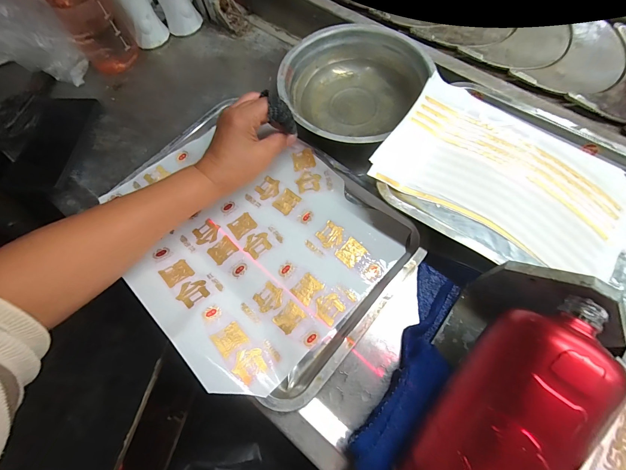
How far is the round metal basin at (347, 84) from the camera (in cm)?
40.8
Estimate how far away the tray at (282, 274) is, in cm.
35.5
